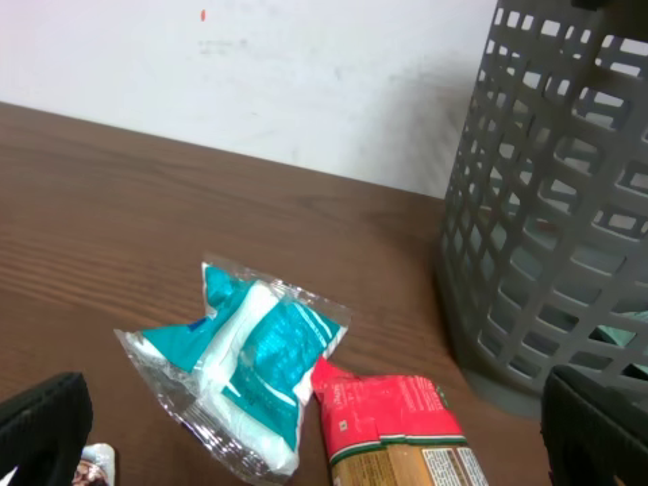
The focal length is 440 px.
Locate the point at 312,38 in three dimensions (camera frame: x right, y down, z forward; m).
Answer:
(-0.015, -0.245, 0.525)

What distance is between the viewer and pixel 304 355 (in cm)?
28.6

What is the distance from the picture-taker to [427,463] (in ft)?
0.759

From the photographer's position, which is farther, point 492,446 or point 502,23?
point 502,23

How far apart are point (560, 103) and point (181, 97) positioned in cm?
47.9

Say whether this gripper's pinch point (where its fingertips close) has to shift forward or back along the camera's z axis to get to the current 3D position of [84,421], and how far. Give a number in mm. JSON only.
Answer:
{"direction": "back", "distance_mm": 18}

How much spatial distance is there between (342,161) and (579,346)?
402 millimetres

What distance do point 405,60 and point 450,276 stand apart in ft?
0.951

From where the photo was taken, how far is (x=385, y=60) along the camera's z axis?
532mm

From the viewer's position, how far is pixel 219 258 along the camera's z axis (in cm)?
39.8

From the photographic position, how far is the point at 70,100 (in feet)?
1.925

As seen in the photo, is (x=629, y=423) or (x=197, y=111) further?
(x=197, y=111)

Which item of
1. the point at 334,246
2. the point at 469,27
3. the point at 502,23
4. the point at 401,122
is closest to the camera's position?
the point at 502,23

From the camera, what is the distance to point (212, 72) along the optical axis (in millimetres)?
555

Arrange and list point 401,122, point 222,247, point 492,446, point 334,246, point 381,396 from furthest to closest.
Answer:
point 401,122
point 334,246
point 222,247
point 492,446
point 381,396

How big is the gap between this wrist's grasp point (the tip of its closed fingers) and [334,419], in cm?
17.4

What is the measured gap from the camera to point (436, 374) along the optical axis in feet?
1.105

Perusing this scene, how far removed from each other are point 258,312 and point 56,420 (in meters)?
0.205

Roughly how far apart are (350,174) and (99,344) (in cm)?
41.0

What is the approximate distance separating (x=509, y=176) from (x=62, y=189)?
1.371 feet

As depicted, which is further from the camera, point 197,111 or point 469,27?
point 197,111

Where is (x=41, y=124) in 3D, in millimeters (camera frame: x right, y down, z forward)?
(-375, -157, 556)

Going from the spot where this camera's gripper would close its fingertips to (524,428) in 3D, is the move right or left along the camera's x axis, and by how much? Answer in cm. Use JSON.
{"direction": "right", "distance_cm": 4.7}

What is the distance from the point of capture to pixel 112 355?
284 mm

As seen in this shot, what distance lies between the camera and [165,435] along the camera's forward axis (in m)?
0.247

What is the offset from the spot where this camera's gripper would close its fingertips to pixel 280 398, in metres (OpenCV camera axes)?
(-0.018, 0.053, 0.148)

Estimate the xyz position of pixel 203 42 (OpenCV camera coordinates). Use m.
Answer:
(-0.151, -0.250, 0.536)
